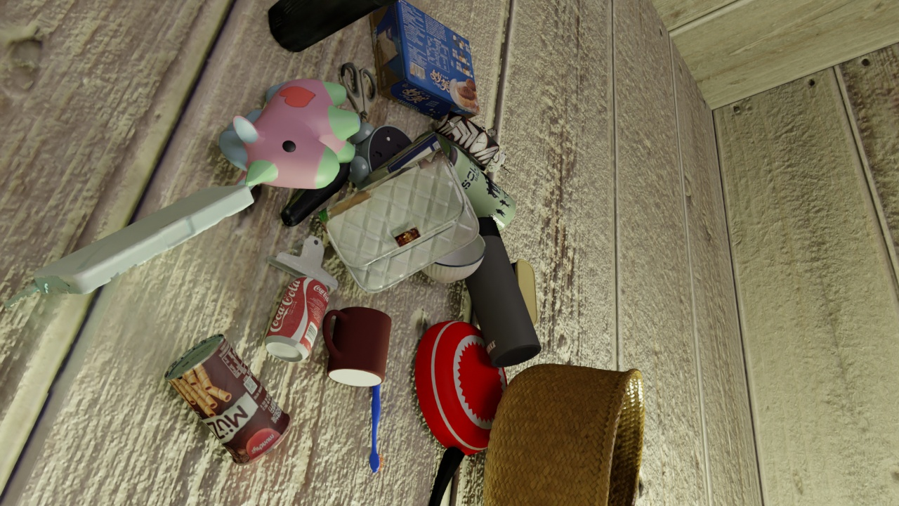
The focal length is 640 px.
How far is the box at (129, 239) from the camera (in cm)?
59.1
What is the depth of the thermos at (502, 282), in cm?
105.7
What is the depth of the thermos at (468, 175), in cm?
112.9
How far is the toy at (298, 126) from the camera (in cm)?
80.6
